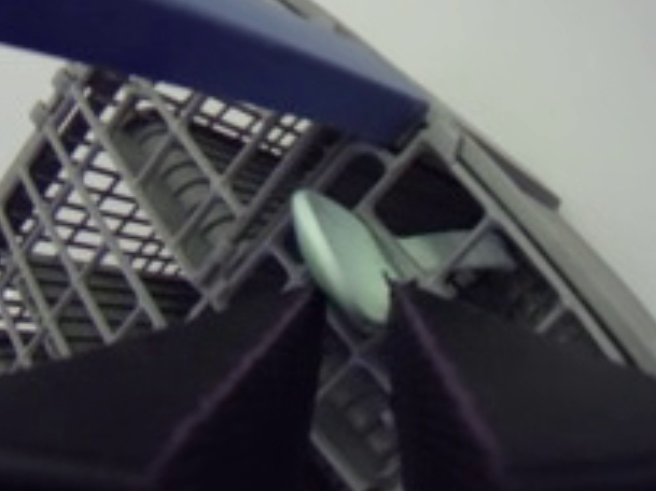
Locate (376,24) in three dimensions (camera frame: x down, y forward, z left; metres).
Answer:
(-0.085, 0.272, -0.018)

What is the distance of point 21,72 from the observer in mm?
386

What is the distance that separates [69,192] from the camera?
0.174 metres

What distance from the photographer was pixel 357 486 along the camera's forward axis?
0.124 meters

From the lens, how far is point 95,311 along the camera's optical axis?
6.07 inches

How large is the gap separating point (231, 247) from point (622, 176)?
0.467ft

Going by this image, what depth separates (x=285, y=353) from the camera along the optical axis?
8.4cm

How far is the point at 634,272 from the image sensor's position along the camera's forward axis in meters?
0.216

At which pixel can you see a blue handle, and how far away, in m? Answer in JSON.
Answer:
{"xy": [17, 4], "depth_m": 0.064}

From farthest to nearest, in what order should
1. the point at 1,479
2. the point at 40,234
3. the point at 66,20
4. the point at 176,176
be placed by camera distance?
the point at 40,234
the point at 176,176
the point at 66,20
the point at 1,479

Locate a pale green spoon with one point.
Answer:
(340,256)

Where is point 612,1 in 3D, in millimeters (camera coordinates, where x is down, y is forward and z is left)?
(-81, 226, -97)

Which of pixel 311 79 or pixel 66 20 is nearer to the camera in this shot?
pixel 66 20

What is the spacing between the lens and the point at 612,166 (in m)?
0.223

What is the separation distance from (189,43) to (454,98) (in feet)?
0.601

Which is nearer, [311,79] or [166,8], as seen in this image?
[166,8]

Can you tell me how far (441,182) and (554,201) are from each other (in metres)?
0.118

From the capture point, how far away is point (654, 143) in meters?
0.216

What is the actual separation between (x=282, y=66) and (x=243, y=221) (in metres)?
0.044
